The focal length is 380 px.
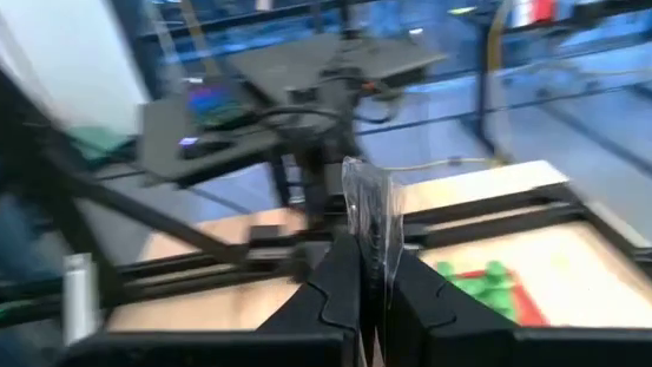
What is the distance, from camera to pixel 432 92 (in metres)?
3.502

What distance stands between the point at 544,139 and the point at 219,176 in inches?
94.39

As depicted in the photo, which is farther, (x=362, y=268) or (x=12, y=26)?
(x=12, y=26)

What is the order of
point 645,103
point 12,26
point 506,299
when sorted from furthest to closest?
point 12,26
point 645,103
point 506,299

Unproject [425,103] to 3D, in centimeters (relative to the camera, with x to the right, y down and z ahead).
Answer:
(86.5, -69.9, 331.7)

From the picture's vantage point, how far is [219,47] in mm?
3513

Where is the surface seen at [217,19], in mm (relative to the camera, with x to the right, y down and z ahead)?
(-967, -1463, 3410)

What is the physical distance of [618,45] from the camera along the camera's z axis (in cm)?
342.1

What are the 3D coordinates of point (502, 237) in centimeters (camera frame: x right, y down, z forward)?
(27.2, 8.3, 58.0)

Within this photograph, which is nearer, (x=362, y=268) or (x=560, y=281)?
(x=362, y=268)

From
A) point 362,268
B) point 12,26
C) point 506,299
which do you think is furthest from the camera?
point 12,26

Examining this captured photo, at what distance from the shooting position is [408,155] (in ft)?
8.581

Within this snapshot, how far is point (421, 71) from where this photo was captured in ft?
3.160

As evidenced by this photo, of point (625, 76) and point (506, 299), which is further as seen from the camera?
point (625, 76)

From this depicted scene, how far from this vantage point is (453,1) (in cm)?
345.3

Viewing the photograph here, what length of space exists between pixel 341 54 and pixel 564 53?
3239 mm

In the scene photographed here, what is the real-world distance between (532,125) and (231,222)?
263.4cm

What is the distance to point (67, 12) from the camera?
3077 mm

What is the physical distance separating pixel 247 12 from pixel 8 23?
1853 millimetres

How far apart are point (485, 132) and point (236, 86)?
6.723ft

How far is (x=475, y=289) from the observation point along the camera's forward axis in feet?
1.261

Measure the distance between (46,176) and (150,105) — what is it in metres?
0.879

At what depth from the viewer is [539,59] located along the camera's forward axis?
3.395 metres
